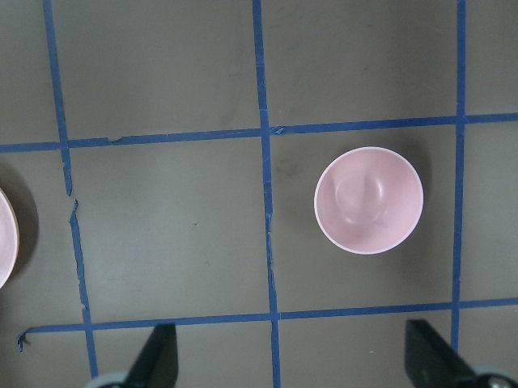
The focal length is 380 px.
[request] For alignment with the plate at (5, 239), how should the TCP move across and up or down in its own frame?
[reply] left: 32.7 centimeters / down: 2.8 centimeters
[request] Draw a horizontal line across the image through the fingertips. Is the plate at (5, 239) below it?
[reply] no
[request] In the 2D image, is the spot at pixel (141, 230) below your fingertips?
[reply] no
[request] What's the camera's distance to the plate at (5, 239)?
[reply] 45.8 centimeters
